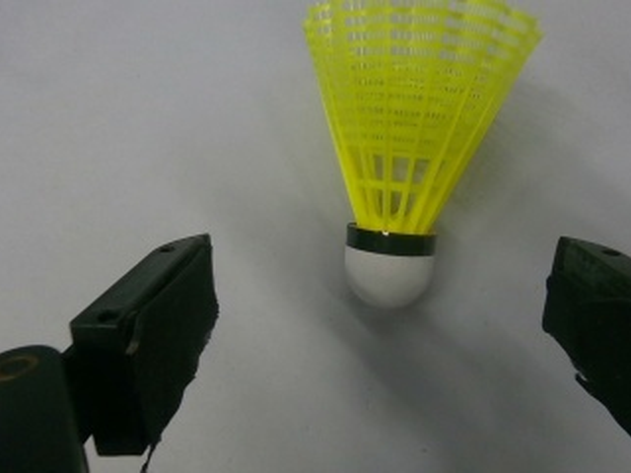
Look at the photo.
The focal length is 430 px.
camera to the shuttlecock at 407,138 distance pls
Give it in m.
0.109 m.
Tell me how much more distant the surface at 115,34 is than the surface at 555,30. Give it in m.
0.027 m.
Find the real distance, not the image one, between the shuttlecock at 407,138 and the surface at 432,140. Give it in m.
0.007 m.
If I'm looking through this camera, how far away is the surface at 115,140 (m)?
0.166 m.
Camera distance of the surface at 432,140 (m)?
0.108 m.
How far is the surface at 50,349 to the surface at 115,140 (m)?
0.118 m.
Depth estimate for the surface at 50,349, please. Give it in m.
0.067 m.
